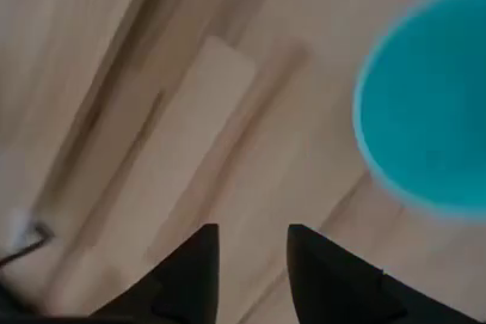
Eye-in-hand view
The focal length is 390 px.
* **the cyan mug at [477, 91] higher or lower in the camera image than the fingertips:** higher
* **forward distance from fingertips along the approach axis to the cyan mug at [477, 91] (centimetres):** 11
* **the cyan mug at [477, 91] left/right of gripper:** right
